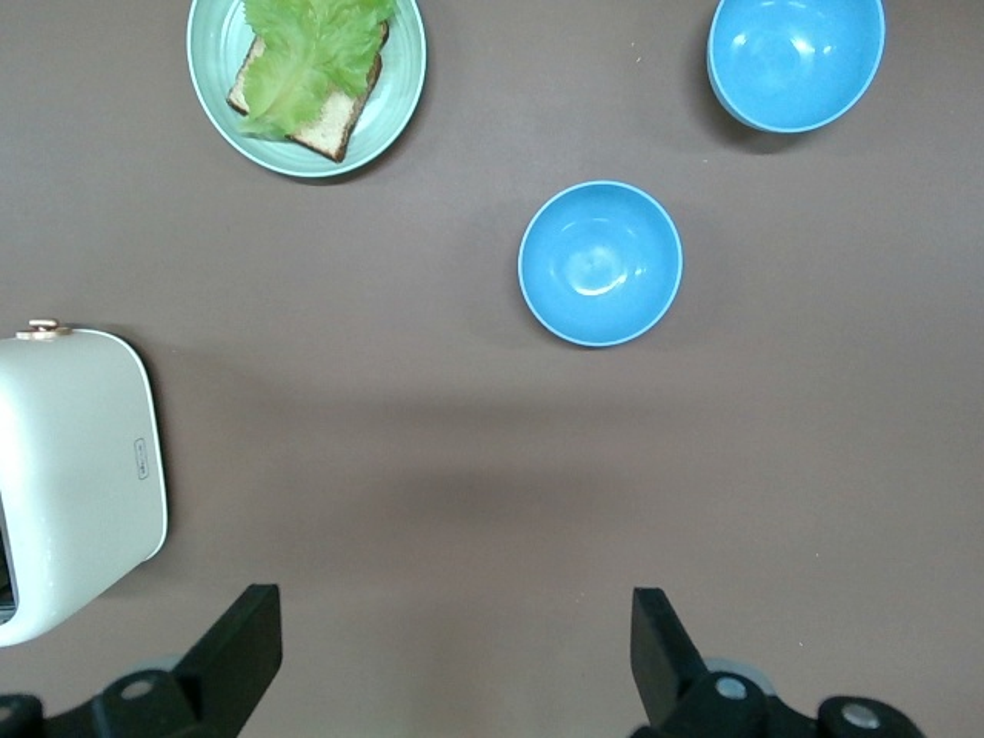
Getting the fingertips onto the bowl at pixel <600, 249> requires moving ten centimetres to the right, fourteen centimetres up and thirty-seven centimetres forward.
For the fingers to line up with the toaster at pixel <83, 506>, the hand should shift thirty-one centimetres to the left.
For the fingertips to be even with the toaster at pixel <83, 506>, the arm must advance twenty-nine centimetres.
